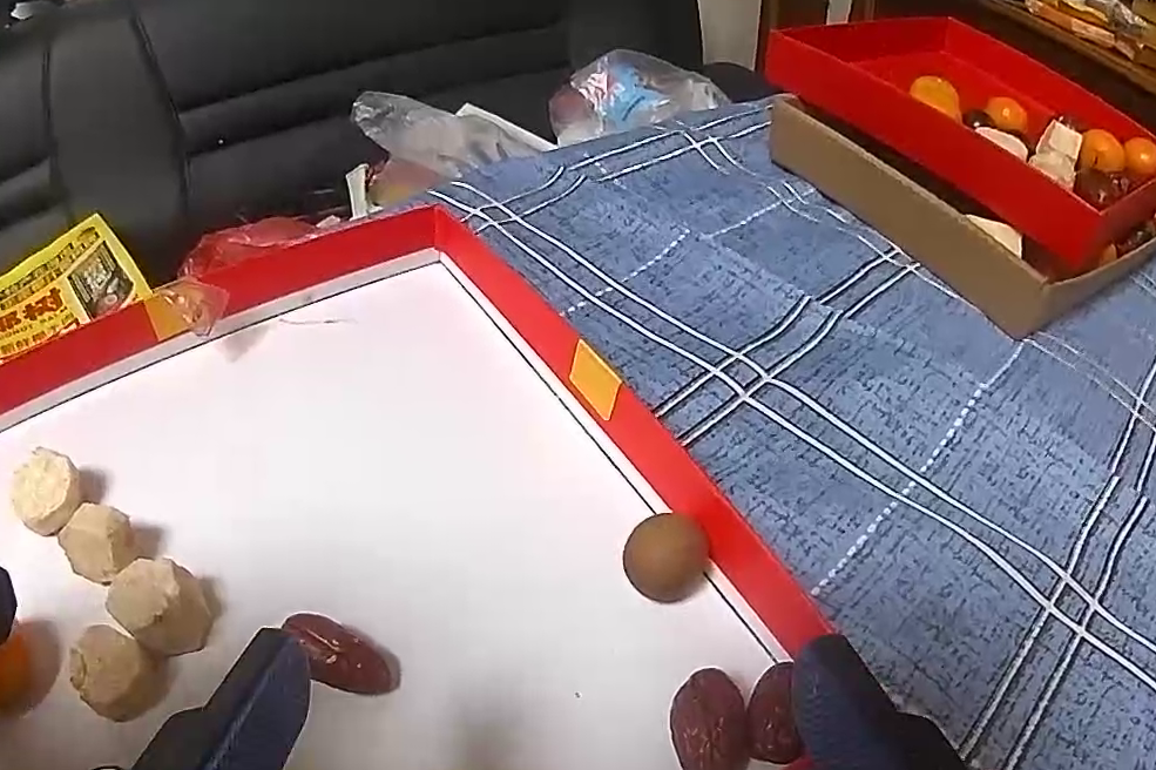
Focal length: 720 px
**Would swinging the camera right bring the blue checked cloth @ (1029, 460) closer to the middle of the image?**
yes

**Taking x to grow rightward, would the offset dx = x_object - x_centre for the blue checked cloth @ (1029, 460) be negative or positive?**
positive

